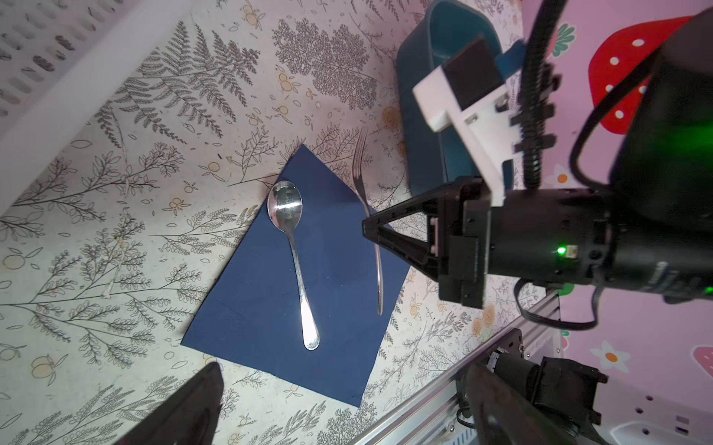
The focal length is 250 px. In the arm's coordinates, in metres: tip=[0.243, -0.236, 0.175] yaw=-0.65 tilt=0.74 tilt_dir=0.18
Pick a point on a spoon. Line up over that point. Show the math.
Spoon: pixel (283, 198)
Where the gripper would land: (250, 300)
Error right in the picture ≈ 0.023 m
Error up in the picture ≈ 0.088 m
Picture right, in the arm's axes = (cos(yaw), sin(yaw)) = (cos(-0.65), sin(-0.65)) = (0.796, -0.605)
Picture up, in the arm's axes = (-sin(yaw), cos(yaw)) = (0.605, 0.796)
Move = error right × picture right + error up × picture up = 0.023 × (0.796, -0.605) + 0.088 × (0.605, 0.796) = (0.072, 0.056) m
Target = tip + move = (0.243, -0.236) + (0.072, 0.056) = (0.315, -0.180) m
Distance to move = √(0.072² + 0.056²) = 0.091 m
Already lined up (within 0.02 m)? 0.091 ≥ 0.02, so no
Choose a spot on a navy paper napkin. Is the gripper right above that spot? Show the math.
Navy paper napkin: pixel (246, 326)
Where the gripper would land: (250, 300)
Error right in the picture ≈ -0.002 m
Error up in the picture ≈ -0.022 m
Picture right, in the arm's axes = (cos(yaw), sin(yaw)) = (cos(-0.65), sin(-0.65)) = (0.796, -0.605)
Picture up, in the arm's axes = (-sin(yaw), cos(yaw)) = (0.605, 0.796)
Move = error right × picture right + error up × picture up = -0.002 × (0.796, -0.605) + (-0.022) × (0.605, 0.796) = (-0.015, -0.016) m
Target = tip + move = (0.243, -0.236) + (-0.015, -0.016) = (0.228, -0.252) m
Distance to move = √((-0.015)² + (-0.016)²) = 0.022 m
Lined up (within 0.02 m)? 0.022 ≥ 0.02, so no
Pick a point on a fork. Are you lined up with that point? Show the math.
Fork: pixel (362, 133)
Where the gripper would land: (250, 300)
Error right in the picture ≈ 0.127 m
Error up in the picture ≈ 0.175 m
Picture right, in the arm's axes = (cos(yaw), sin(yaw)) = (cos(-0.65), sin(-0.65)) = (0.796, -0.605)
Picture up, in the arm's axes = (-sin(yaw), cos(yaw)) = (0.605, 0.796)
Move = error right × picture right + error up × picture up = 0.127 × (0.796, -0.605) + 0.175 × (0.605, 0.796) = (0.207, 0.062) m
Target = tip + move = (0.243, -0.236) + (0.207, 0.062) = (0.450, -0.174) m
Distance to move = √(0.207² + 0.062²) = 0.216 m
Lined up (within 0.02 m)? 0.216 ≥ 0.02, so no
